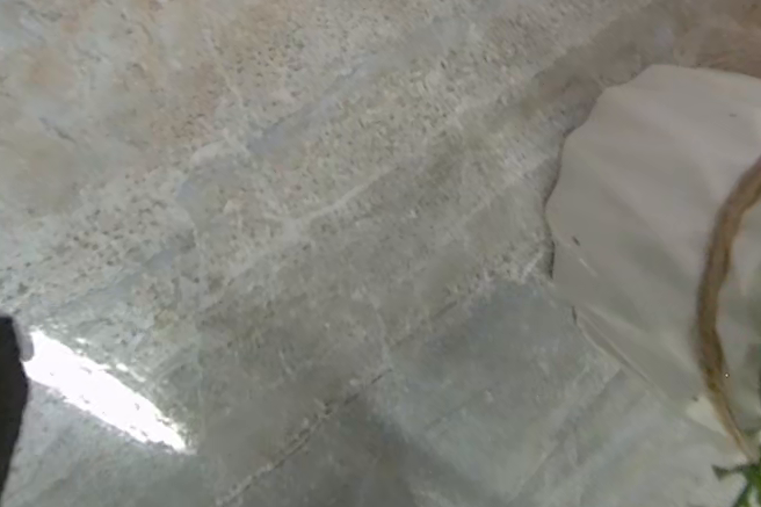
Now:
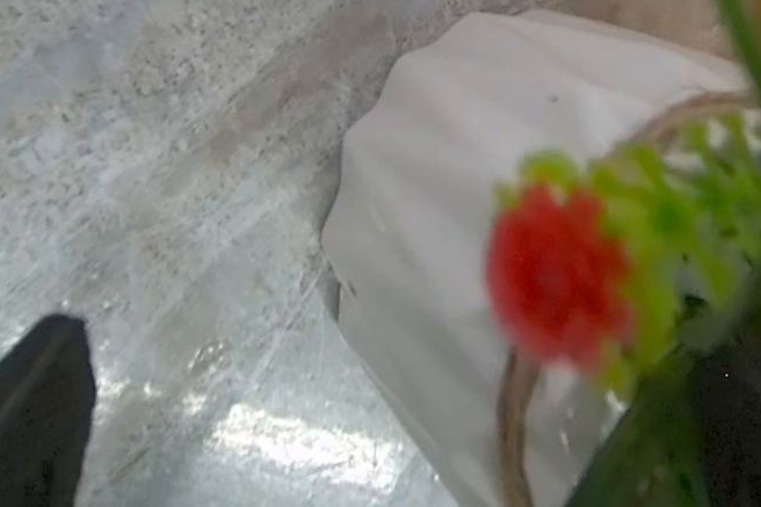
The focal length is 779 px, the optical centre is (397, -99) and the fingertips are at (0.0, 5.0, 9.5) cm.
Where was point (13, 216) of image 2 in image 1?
[406, 120]
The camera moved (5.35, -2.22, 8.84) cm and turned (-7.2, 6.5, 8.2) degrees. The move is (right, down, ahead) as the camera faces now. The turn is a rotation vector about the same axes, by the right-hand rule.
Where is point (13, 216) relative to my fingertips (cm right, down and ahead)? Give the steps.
Match in image 1: (406, 120)
Lens distortion: small
Corrected for the turn = (406, 120) rotated by (7.2, -6.5, -8.2) degrees = (342, 21)
Disparity in x = 342 − 13 = 329 px
Pixels from centre = 342 − 397 = -55 px
Depth = (focal length × move right − pixels from centre × move ahead) ÷ disparity = (779 × 5.35 − (-55) × 8.84) ÷ 329 = (4167.65 − (-486.2)) ÷ 329 = 4653.85 ÷ 329 = 14.1 cm
Right of the camera ≈ -7.0 cm
Down from the camera ≈ 5.4 cm
Offset = (right, down, depth) − fingertips = (-7.0, 5.4, 14.1) − (0.0, 5.0, 9.5) = (-7.0, 0.4, 4.6) cm
Between the fingers? no
